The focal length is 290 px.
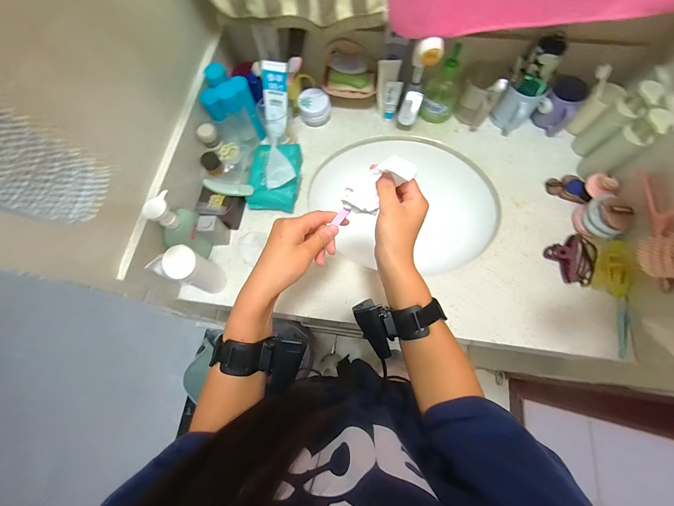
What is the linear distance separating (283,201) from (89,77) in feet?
1.13

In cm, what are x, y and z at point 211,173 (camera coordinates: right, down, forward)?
(-26.7, -17.0, 61.1)

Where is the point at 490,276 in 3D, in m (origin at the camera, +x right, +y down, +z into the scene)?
(0.315, 0.048, 0.586)

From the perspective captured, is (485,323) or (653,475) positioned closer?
(485,323)

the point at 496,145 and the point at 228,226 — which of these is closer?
the point at 228,226

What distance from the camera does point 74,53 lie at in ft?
1.24

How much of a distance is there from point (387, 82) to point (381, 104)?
5.9 cm

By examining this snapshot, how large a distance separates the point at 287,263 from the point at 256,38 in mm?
550

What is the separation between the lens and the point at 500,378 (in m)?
1.23

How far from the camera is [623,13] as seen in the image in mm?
410

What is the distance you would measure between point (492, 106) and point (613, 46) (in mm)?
238

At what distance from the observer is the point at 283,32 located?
0.61 m

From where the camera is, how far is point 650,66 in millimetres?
576

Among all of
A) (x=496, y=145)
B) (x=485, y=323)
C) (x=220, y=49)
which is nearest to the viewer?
(x=485, y=323)

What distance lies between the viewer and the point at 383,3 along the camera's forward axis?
443 mm

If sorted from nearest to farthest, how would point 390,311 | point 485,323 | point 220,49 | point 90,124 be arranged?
point 390,311
point 90,124
point 485,323
point 220,49

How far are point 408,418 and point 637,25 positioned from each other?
81.8cm

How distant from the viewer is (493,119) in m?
0.70

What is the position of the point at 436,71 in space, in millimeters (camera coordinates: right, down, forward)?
(230, -419, 662)

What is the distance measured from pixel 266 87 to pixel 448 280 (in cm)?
54.5

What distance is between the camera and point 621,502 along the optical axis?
73.1 centimetres

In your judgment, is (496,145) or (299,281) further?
(496,145)

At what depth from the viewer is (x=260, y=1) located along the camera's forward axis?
467mm
